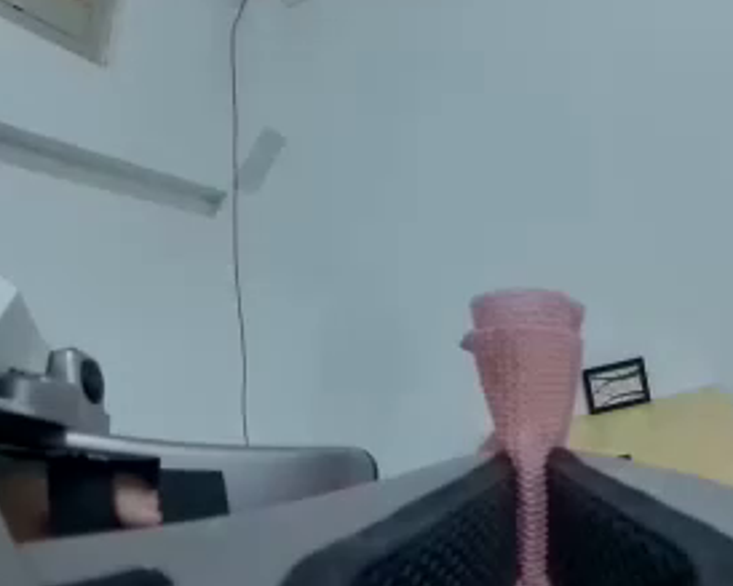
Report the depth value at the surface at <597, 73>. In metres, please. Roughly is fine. Approximately 0.78m
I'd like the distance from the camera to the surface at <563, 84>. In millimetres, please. Approximately 820mm
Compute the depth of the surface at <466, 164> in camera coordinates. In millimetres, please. Approximately 933mm
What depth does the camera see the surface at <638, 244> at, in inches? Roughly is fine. Approximately 29in
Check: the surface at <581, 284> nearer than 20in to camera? No
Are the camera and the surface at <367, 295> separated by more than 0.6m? Yes
